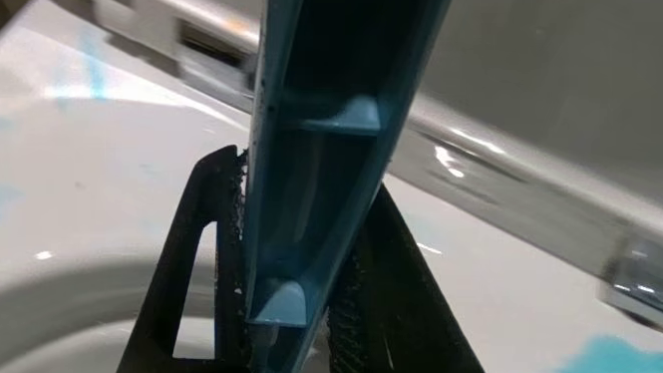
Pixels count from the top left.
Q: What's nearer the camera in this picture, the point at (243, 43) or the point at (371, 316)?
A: point at (371, 316)
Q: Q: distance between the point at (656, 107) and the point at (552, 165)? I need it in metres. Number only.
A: 0.036
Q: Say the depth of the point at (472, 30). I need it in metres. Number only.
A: 0.193
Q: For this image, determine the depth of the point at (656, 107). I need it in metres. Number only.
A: 0.183
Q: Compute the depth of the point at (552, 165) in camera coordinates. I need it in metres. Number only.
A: 0.212
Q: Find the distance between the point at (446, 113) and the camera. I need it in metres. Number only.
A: 0.218
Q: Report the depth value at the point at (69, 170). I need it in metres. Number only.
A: 0.239
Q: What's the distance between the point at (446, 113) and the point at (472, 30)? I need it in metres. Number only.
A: 0.033
